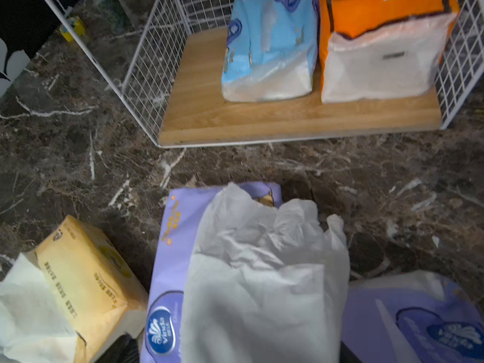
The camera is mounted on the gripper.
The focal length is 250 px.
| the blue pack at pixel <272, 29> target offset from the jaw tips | 4.7 cm to the right, then 12.4 cm up, then 23.5 cm forward |
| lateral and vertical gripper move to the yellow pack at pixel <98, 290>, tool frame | 10.4 cm to the left, then 6.2 cm down |
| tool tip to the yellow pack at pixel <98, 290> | 14.9 cm |
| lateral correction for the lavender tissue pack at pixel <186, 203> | Left |
